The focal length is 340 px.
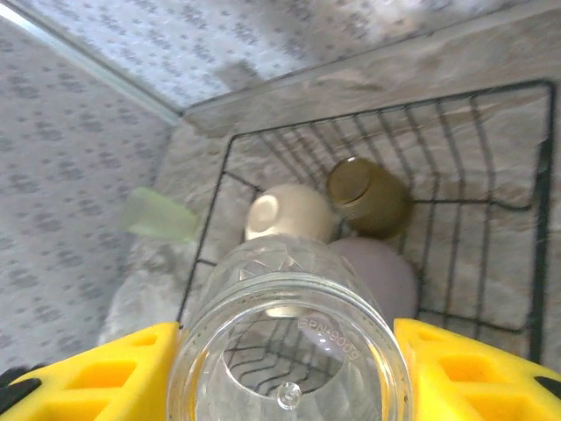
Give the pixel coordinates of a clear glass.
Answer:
(289,333)

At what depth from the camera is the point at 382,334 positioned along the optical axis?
0.275 ft

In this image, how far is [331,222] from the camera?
40.9 cm

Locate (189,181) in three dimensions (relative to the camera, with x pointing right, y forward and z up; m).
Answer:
(-0.189, 0.704, 0.059)

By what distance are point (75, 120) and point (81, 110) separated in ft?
0.087

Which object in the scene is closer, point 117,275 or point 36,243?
point 36,243

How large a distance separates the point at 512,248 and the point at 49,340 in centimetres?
82.5

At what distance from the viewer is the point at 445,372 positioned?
6.6cm

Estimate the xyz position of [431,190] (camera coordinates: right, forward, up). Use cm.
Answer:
(16.5, 37.4, 2.2)

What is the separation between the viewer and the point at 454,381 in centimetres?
6.1

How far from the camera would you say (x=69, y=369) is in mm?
69

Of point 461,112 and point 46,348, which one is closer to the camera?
point 461,112

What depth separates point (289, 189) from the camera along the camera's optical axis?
0.407 metres

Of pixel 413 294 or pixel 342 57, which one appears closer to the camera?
pixel 413 294

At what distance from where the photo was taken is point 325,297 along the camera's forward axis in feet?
0.285

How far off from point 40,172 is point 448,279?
749mm

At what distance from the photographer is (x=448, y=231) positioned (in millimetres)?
349

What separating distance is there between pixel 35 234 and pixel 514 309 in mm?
793
